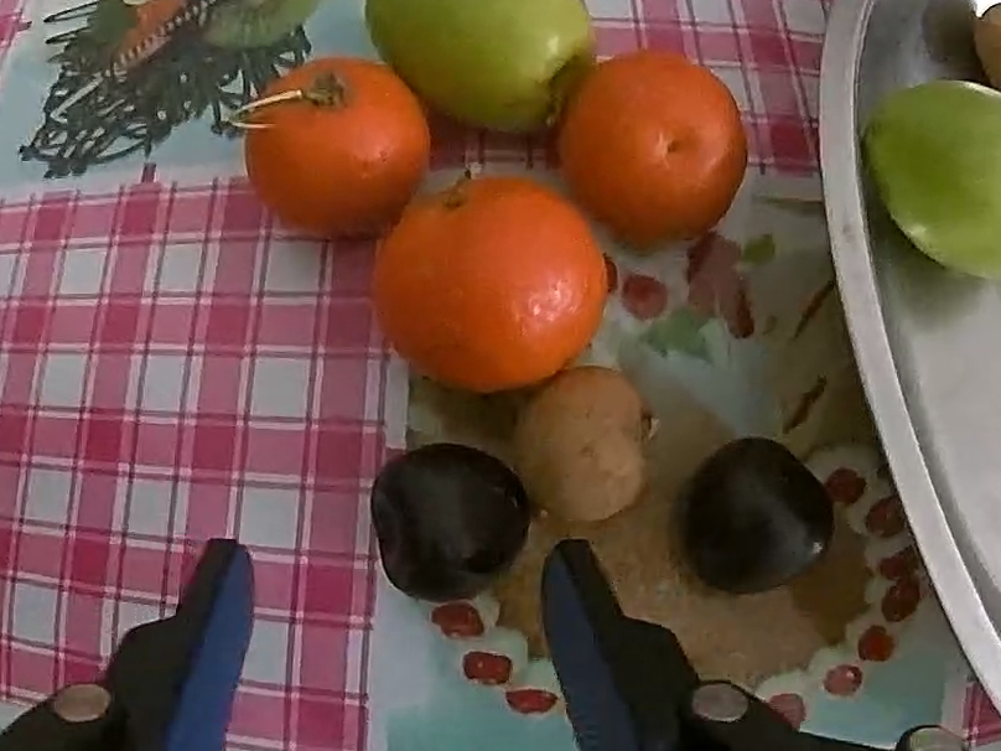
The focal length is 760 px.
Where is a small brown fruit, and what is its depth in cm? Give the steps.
Pixel: (579, 441)
Edges: (544, 384), (626, 508)
Apparent size = sqrt((626 - 544)**2 + (508 - 384)**2) = 149 px
Actual size ~ 2.5 cm
Distance from the camera = focal length * actual size / apparent size = 760 * 2.5 / 149 = 12.8 cm
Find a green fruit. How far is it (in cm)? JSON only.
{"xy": [476, 30], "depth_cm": 13.3}
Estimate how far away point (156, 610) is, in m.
0.145
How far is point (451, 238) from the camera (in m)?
0.121
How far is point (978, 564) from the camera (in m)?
0.116
